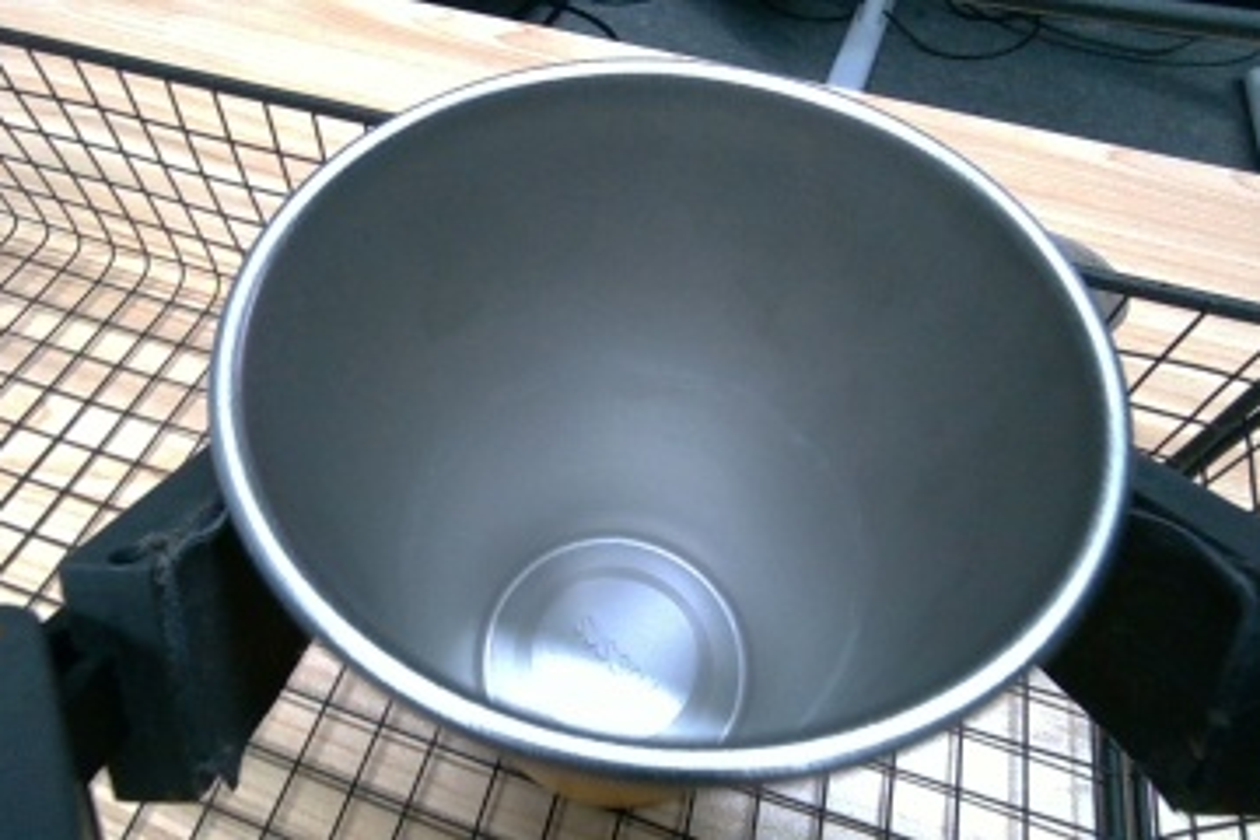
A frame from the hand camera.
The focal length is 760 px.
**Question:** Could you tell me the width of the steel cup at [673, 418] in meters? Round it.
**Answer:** 0.07 m.

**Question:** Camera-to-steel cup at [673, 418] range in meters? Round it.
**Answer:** 0.14 m.

